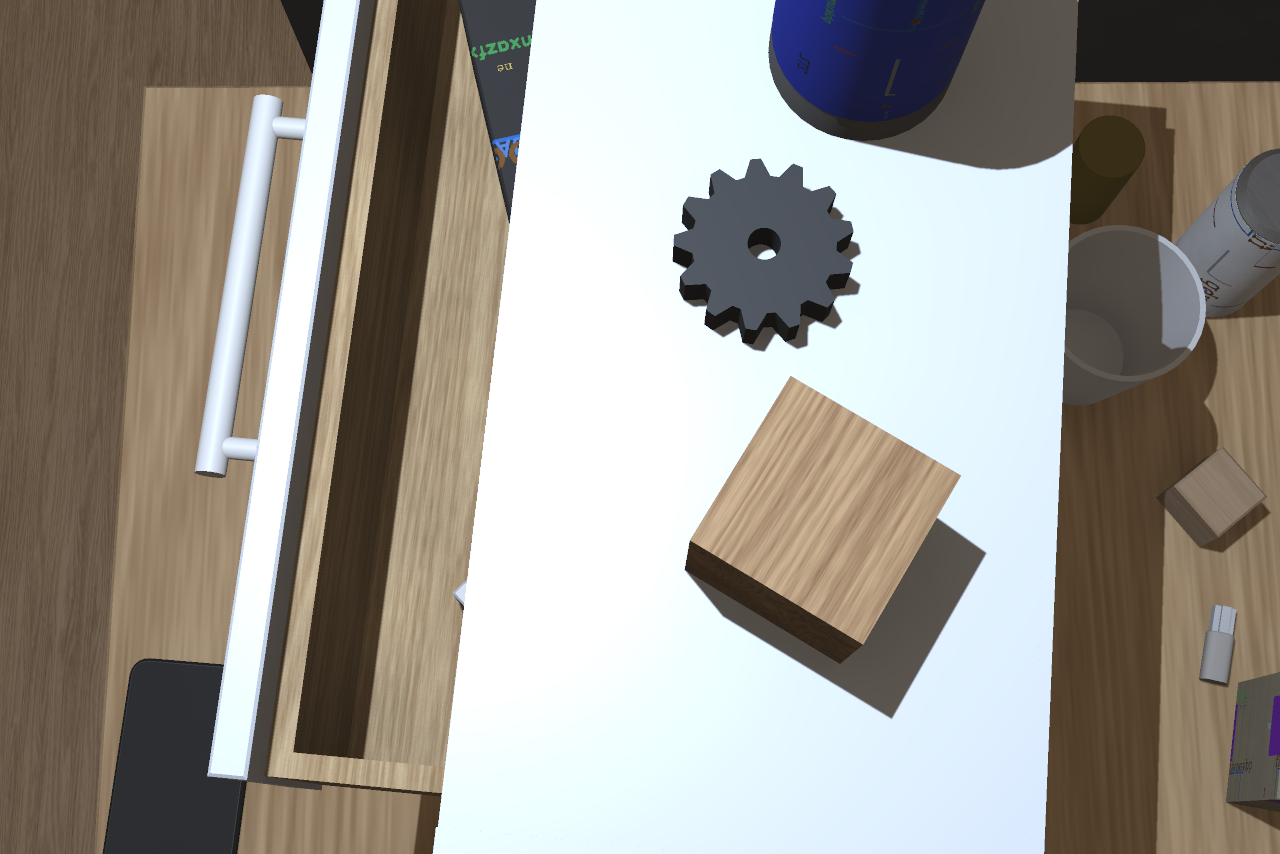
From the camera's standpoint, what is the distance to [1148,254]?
3.025ft

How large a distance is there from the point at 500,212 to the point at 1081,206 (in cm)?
43.4

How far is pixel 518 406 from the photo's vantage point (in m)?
0.523

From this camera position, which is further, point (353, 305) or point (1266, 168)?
point (1266, 168)

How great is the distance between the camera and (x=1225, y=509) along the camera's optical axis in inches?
37.06

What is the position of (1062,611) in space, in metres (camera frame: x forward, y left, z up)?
(0.965, -0.237, -0.103)

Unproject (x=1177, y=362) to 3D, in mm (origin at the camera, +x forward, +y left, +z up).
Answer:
(891, -278, 33)

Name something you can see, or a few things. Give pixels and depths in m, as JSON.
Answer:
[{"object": "block", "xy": [819, 521], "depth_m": 0.461}, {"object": "plug", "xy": [1218, 646], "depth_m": 0.949}]

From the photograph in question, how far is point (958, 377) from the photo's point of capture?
52.5 cm

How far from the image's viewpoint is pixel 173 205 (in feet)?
3.345

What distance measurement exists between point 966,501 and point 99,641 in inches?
57.12

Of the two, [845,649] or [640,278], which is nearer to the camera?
[845,649]

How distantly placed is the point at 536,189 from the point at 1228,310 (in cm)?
58.2

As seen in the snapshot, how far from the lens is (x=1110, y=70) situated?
163.7cm

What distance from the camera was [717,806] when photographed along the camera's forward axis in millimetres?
496

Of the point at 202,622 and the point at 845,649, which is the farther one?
the point at 202,622

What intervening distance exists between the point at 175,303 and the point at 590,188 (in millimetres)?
532

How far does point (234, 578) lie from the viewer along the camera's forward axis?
0.968 m
